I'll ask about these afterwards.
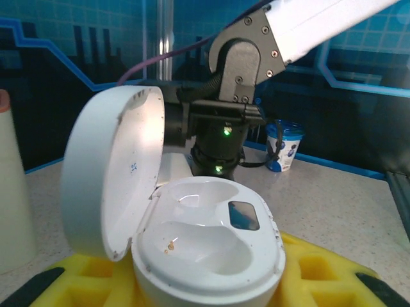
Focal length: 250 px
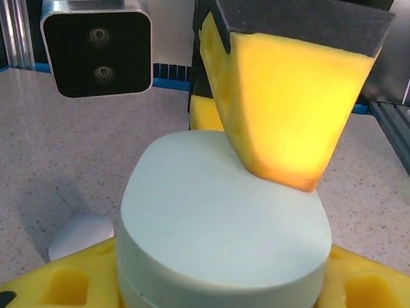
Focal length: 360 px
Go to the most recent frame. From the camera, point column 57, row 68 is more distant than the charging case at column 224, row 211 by 0.079 metres.
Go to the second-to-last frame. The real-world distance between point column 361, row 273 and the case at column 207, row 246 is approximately 0.038 metres.
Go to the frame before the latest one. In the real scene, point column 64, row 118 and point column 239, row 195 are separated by 0.640 metres, point to point.
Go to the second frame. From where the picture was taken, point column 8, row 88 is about 0.616 metres away.
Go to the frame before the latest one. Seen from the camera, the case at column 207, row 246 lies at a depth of 0.061 metres.
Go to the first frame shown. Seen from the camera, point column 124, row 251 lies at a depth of 0.062 metres.
